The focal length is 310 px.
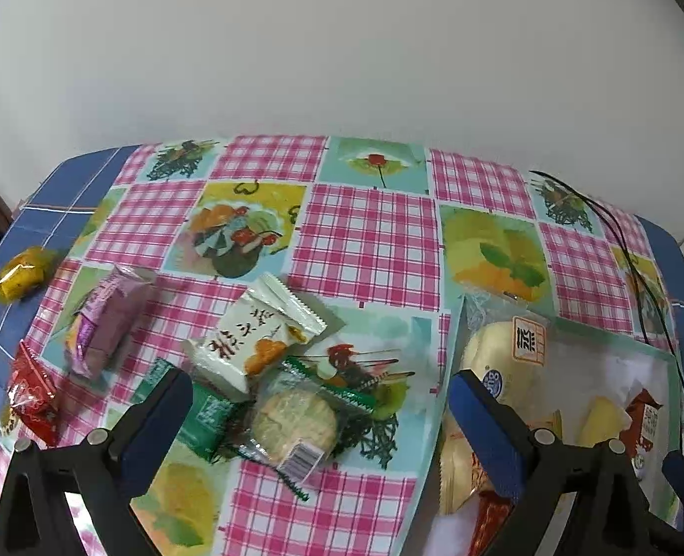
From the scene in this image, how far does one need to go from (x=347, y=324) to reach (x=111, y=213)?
1.048 ft

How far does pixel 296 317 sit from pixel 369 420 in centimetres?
8.9

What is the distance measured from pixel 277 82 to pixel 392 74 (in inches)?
5.29

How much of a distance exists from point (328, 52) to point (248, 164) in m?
0.161

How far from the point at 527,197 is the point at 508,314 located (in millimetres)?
209

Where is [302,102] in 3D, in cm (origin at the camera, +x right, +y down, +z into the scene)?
(-4.4, -21.3, 32.4)

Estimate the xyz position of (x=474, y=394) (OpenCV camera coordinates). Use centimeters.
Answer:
(4.5, 3.8, 9.0)

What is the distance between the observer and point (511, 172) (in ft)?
1.071

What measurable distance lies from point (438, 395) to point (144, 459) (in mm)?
178

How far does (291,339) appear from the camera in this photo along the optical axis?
0.657ft

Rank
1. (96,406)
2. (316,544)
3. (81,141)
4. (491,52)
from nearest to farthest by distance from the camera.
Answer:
(316,544) < (96,406) < (491,52) < (81,141)

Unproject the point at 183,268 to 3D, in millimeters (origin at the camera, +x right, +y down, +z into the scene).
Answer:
(-141, -9, 247)

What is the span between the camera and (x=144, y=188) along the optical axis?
31.4 centimetres

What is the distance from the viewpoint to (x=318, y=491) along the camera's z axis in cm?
15.9

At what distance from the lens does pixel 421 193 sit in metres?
0.297

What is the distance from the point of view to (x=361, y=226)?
0.271 meters

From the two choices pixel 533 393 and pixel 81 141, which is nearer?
pixel 533 393

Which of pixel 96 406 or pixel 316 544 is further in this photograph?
pixel 96 406

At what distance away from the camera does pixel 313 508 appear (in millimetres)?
153

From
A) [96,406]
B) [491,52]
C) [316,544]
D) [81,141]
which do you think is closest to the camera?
[316,544]

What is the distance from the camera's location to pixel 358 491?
16.0cm

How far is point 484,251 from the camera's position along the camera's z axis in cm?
25.8

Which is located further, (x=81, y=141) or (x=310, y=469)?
(x=81, y=141)
